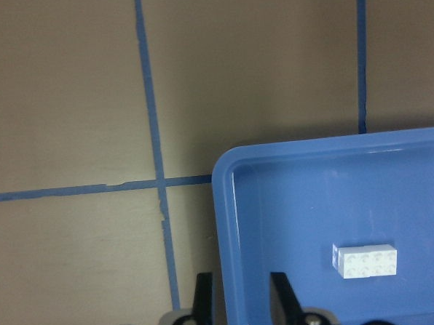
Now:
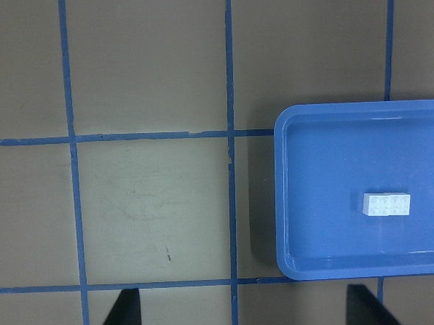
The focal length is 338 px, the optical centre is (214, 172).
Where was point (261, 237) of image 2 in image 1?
[211, 307]
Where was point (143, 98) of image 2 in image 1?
[42, 145]
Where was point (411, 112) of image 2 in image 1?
[395, 145]
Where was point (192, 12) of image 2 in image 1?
[94, 28]
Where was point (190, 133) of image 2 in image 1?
[108, 186]
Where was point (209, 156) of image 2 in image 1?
[135, 213]
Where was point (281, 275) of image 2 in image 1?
out of view
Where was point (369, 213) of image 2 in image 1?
[345, 275]
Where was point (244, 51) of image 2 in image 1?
[169, 76]
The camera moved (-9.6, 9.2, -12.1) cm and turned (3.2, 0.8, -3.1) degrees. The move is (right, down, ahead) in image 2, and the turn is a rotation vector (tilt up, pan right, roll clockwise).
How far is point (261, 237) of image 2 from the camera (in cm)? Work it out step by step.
In image 1: (211, 307)
Lens distortion: small
With the camera's turn undone = (211, 307) rotated by (-3.2, -0.8, 3.1) degrees = (198, 329)
Parallax in y = 329 - 237 = 92 px
Pixels from centre = 329 - 172 = 157 px
Depth = (focal length × move down - pixels from centre × move ahead) / parallax = (338 × 9.2 - 157 × (-12.1)) / 92 = (3109.6 - (-1899.7)) / 92 = 5009.3 / 92 = 54.4 cm
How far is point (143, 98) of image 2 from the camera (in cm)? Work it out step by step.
In image 1: (42, 145)
Lens distortion: small
With the camera's turn undone = (42, 145) rotated by (-3.2, -0.8, 3.1) degrees = (38, 154)
Parallax in x = 38 - 143 = -105 px
Pixels from centre = 38 - 214 = -176 px
Depth = (focal length × move right - pixels from centre × move ahead) / parallax = (338 × (-9.6) - (-176) × (-12.1)) / (-105) = (-3244.8 - 2129.6) / (-105) = -5374.4 / (-105) = 51.2 cm
